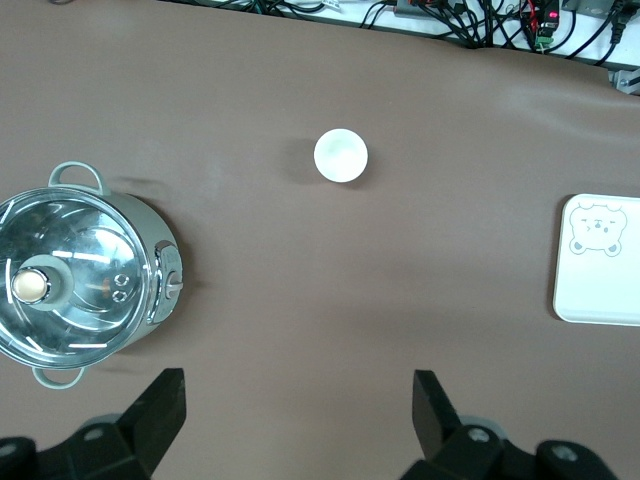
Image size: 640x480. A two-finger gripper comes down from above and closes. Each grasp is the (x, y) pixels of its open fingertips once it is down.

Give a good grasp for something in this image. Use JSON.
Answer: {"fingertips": [[312, 147], [365, 171]]}

